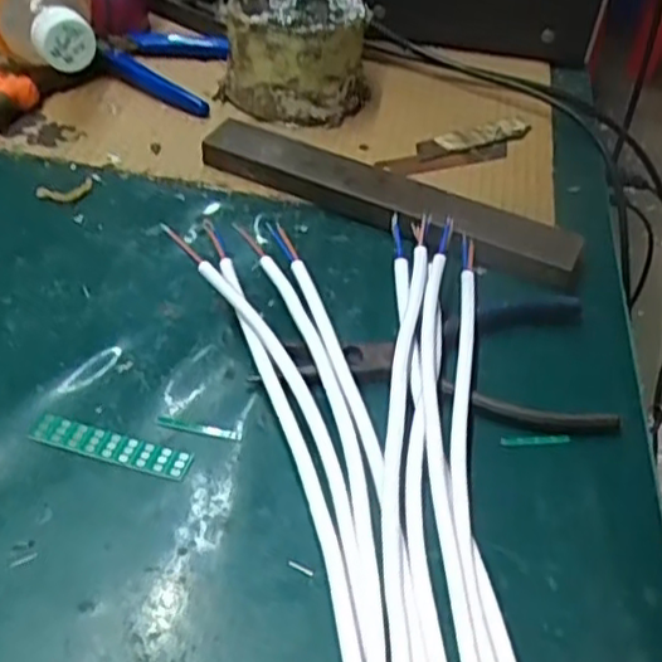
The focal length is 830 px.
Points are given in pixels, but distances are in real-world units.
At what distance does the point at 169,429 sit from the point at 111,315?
76 mm

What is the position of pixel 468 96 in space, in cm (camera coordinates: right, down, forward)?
(9.0, -15.2, 54.6)

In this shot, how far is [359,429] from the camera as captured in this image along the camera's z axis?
329mm

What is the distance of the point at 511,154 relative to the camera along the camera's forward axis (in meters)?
0.500

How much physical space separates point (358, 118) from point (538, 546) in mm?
313

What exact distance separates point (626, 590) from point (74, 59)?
385 millimetres

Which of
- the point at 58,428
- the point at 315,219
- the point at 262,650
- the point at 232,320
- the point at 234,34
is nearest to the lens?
the point at 262,650

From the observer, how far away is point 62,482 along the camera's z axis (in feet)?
1.011

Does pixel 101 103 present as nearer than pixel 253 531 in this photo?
No

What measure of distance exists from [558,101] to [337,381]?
29.5 centimetres

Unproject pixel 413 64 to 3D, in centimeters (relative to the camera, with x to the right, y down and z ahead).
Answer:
(5.6, -17.9, 56.9)

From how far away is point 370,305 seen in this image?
0.391 meters

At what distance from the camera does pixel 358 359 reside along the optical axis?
35.9 centimetres

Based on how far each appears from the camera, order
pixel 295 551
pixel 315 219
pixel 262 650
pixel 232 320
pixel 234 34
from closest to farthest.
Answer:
pixel 262 650 → pixel 295 551 → pixel 232 320 → pixel 315 219 → pixel 234 34

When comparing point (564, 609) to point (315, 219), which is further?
point (315, 219)

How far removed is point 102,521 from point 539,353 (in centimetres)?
20.6

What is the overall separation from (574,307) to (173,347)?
0.613ft

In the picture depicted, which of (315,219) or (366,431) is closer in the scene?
(366,431)

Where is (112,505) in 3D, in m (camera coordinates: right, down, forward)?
(-0.079, 0.063, 0.303)

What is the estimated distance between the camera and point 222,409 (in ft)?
1.112

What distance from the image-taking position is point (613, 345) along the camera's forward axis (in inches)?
15.31

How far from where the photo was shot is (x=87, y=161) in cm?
46.9

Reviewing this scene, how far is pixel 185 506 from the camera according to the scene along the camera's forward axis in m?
0.304
